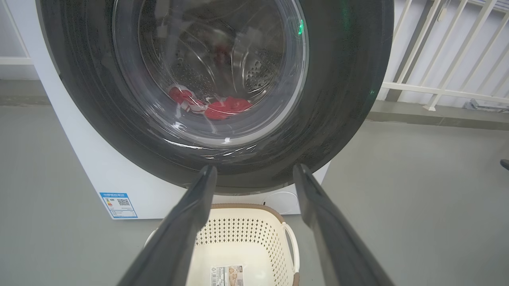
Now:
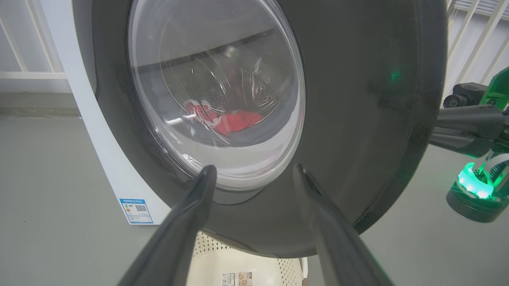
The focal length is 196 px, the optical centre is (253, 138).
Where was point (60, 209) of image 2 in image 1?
[37, 204]
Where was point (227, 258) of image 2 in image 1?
[216, 251]
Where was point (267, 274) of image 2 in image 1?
[258, 268]
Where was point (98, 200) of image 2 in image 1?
[79, 194]
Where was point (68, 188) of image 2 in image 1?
[46, 181]
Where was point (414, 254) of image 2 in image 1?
[404, 243]
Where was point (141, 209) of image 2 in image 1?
[124, 203]
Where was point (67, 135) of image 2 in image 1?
[45, 125]
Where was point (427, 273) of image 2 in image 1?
[416, 262]
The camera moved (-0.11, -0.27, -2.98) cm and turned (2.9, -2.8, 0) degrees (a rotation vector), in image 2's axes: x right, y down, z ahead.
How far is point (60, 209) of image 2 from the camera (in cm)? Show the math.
Same point in image 1: (37, 204)
Lens distortion: too large to triangulate
Depth ≈ 63.9 cm
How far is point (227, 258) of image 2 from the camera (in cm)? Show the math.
Same point in image 1: (216, 251)
Lens distortion: small
Without the rotation = (216, 251) rotated by (-2.9, 2.8, 0) degrees = (225, 264)
Shift in y = 264 - 258 = 6 px, too small to triangulate
Depth ≈ 53.6 cm
